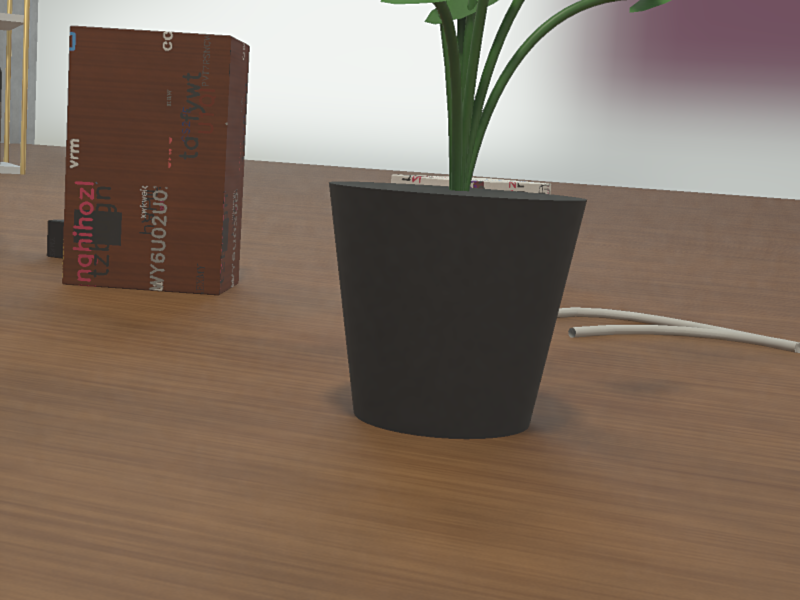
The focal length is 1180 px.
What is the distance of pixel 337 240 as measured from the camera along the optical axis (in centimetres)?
42.6

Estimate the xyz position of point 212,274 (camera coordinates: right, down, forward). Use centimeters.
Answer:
(-11.8, -1.6, 74.4)

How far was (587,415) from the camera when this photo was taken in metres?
0.466

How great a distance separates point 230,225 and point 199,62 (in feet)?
0.348

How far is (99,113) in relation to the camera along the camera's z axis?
73.4 centimetres

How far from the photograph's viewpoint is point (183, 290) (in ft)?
2.447

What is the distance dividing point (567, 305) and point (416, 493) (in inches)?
19.04

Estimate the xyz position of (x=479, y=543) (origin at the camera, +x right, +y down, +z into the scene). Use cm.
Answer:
(2.0, 6.3, 30.4)

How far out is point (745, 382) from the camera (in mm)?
561

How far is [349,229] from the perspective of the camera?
1.355 feet

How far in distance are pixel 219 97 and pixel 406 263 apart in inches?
14.47

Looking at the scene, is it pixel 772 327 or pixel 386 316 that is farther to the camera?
pixel 772 327

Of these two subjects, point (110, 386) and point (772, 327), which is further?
point (772, 327)

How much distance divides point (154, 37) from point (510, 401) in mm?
413

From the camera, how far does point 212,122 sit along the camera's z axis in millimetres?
732

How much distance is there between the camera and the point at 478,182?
0.944 m

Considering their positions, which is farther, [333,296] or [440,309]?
[333,296]
